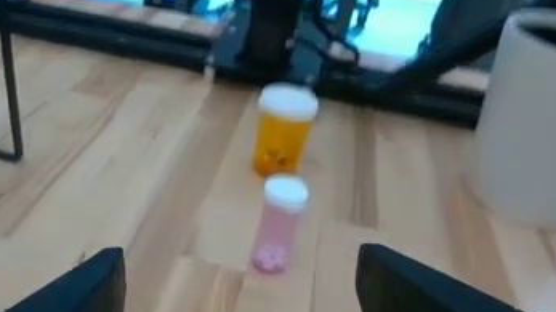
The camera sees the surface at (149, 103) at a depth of 0.509 m.
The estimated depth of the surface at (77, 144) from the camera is 0.423 m.
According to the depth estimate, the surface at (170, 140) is 0.460 m from the camera.
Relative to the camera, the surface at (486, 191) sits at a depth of 0.461 m.
